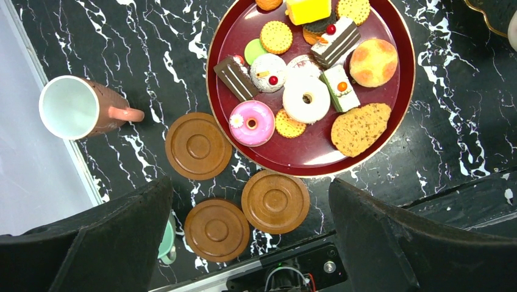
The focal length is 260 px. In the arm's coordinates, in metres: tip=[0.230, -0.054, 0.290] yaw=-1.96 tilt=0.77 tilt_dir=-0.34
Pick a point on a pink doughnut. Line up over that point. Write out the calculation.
Pink doughnut: at (252, 117)
Where the gripper would land: (260, 143)
Offset right in the picture ~ -0.011 m
Offset up in the picture ~ 0.039 m
Picture right, in the arm's axes = (cos(yaw), sin(yaw)) = (cos(-1.96), sin(-1.96)) = (-0.379, -0.925)
Picture up, in the arm's axes = (-sin(yaw), cos(yaw)) = (0.925, -0.379)
Move = offset right * picture right + offset up * picture up = -0.011 * (-0.379, -0.925) + 0.039 * (0.925, -0.379) = (0.040, -0.005) m
New position = tip + move = (0.230, -0.054) + (0.040, -0.005) = (0.270, -0.059) m
Length of the move = sqrt(0.040**2 + (-0.005)**2) = 0.040 m
Already lined up (within 0.02 m)? 0.040 >= 0.02, so no
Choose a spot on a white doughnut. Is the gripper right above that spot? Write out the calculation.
White doughnut: at (307, 112)
Where the gripper would land: (260, 143)
Offset right in the picture ~ 0.068 m
Offset up in the picture ~ 0.045 m
Picture right, in the arm's axes = (cos(yaw), sin(yaw)) = (cos(-1.96), sin(-1.96)) = (-0.379, -0.925)
Picture up, in the arm's axes = (-sin(yaw), cos(yaw)) = (0.925, -0.379)
Move = offset right * picture right + offset up * picture up = 0.068 * (-0.379, -0.925) + 0.045 * (0.925, -0.379) = (0.016, -0.080) m
New position = tip + move = (0.230, -0.054) + (0.016, -0.080) = (0.246, -0.134) m
Length of the move = sqrt(0.016**2 + (-0.080)**2) = 0.082 m
Lined up (within 0.02 m)? 0.082 >= 0.02, so no
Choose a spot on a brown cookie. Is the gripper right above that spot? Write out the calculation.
Brown cookie: at (360, 126)
Where the gripper would land: (260, 143)
Offset right in the picture ~ 0.146 m
Offset up in the picture ~ 0.026 m
Picture right, in the arm's axes = (cos(yaw), sin(yaw)) = (cos(-1.96), sin(-1.96)) = (-0.379, -0.925)
Picture up, in the arm's axes = (-sin(yaw), cos(yaw)) = (0.925, -0.379)
Move = offset right * picture right + offset up * picture up = 0.146 * (-0.379, -0.925) + 0.026 * (0.925, -0.379) = (-0.031, -0.145) m
New position = tip + move = (0.230, -0.054) + (-0.031, -0.145) = (0.199, -0.199) m
Length of the move = sqrt((-0.031)**2 + (-0.145)**2) = 0.148 m
Lined up (within 0.02 m)? 0.148 >= 0.02, so no
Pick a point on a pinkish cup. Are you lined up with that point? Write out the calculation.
Pinkish cup: at (85, 109)
Where the gripper would land: (260, 143)
Offset right in the picture ~ -0.249 m
Offset up in the picture ~ 0.048 m
Picture right, in the arm's axes = (cos(yaw), sin(yaw)) = (cos(-1.96), sin(-1.96)) = (-0.379, -0.925)
Picture up, in the arm's axes = (-sin(yaw), cos(yaw)) = (0.925, -0.379)
Move = offset right * picture right + offset up * picture up = -0.249 * (-0.379, -0.925) + 0.048 * (0.925, -0.379) = (0.139, 0.212) m
New position = tip + move = (0.230, -0.054) + (0.139, 0.212) = (0.369, 0.158) m
Length of the move = sqrt(0.139**2 + 0.212**2) = 0.254 m
Lined up (within 0.02 m)? 0.254 >= 0.02, so no
